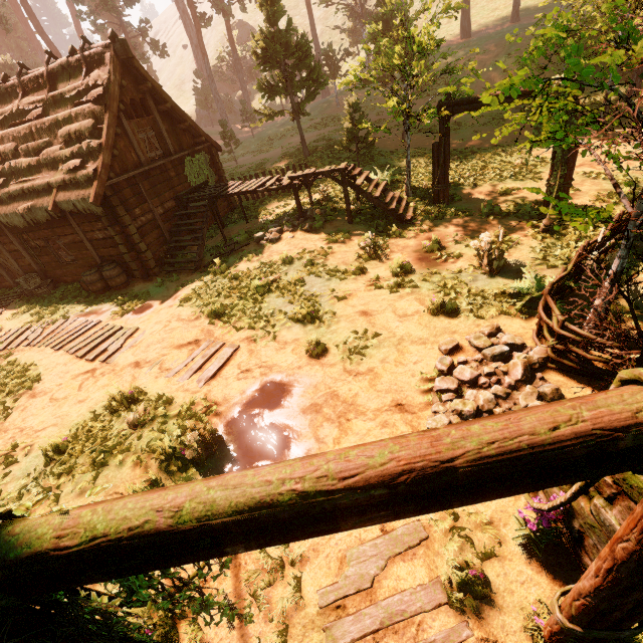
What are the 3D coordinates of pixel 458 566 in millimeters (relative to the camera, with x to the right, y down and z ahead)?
(1563, 2788, 3664)

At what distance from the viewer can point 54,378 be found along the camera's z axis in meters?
8.92

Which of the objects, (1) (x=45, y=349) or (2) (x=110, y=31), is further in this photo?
(2) (x=110, y=31)

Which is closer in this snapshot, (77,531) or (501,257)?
(77,531)

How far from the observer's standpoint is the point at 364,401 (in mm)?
5969

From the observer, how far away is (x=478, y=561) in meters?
3.81

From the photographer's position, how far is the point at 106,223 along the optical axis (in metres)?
12.0

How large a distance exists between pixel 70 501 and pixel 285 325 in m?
5.34

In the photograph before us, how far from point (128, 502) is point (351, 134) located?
18.4 meters

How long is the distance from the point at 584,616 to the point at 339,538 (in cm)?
262

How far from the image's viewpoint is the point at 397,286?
8.81 meters

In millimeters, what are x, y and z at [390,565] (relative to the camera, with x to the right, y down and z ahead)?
(842, 2982, 3936)

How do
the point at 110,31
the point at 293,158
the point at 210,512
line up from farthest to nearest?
the point at 293,158 → the point at 110,31 → the point at 210,512

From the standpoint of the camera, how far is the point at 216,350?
26.5 ft

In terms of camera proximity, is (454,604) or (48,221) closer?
(454,604)

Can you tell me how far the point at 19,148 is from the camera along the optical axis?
1292 cm

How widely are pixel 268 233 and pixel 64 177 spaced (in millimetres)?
7525

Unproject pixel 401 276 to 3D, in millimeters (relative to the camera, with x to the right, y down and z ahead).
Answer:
(2300, -1287, 9258)

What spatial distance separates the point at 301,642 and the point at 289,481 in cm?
364

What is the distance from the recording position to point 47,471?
618cm

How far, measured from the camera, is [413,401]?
18.8 feet

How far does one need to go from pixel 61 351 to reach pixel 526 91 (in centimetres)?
1585

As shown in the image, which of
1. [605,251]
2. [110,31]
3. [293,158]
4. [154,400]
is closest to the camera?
[154,400]
